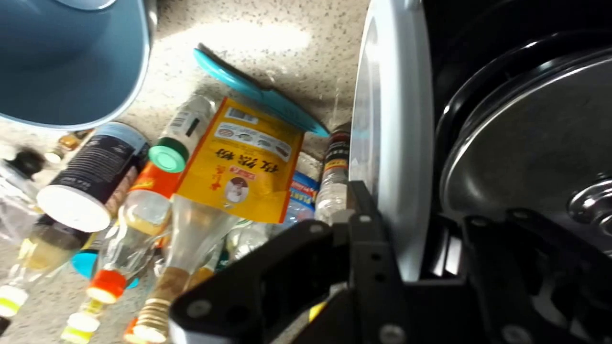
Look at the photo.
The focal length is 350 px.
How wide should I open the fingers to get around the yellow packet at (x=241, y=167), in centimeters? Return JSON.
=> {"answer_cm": 11.6}
